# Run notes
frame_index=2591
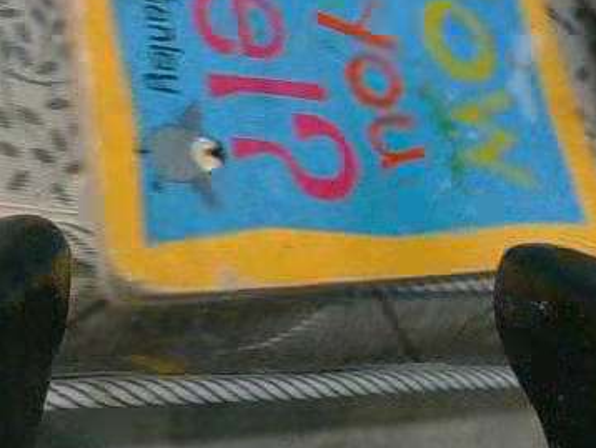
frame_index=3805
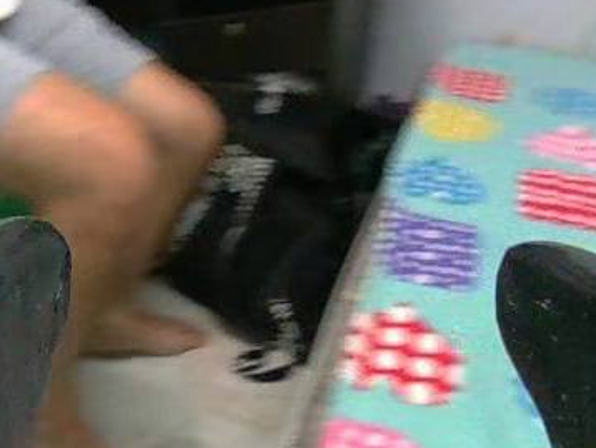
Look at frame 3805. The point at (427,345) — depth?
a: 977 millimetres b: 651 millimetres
b

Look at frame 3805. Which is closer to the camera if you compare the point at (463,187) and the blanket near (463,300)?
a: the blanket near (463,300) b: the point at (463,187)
a

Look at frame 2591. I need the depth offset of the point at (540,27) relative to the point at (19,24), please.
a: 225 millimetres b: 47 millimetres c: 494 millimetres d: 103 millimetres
d

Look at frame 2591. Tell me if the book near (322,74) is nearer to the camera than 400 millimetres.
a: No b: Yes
b

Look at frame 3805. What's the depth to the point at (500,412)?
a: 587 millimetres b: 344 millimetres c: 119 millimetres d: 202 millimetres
a

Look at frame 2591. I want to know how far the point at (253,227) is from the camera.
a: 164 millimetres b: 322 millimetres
a

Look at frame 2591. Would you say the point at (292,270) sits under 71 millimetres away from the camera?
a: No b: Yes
a

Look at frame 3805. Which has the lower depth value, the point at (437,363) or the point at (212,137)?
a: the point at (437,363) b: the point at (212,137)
a

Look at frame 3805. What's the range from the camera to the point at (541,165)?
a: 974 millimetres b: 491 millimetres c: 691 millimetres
a

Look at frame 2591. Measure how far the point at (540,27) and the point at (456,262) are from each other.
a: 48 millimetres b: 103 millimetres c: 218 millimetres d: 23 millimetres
b

